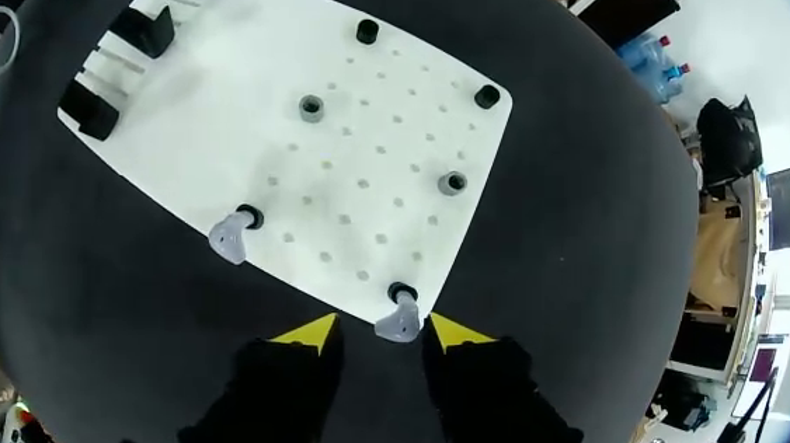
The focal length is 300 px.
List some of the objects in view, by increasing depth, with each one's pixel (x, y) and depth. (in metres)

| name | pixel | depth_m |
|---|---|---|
| gray plastic knob | [225, 239] | 0.099 |
| gray plastic knob | [403, 325] | 0.108 |
| gray plastic knob | [452, 184] | 0.150 |

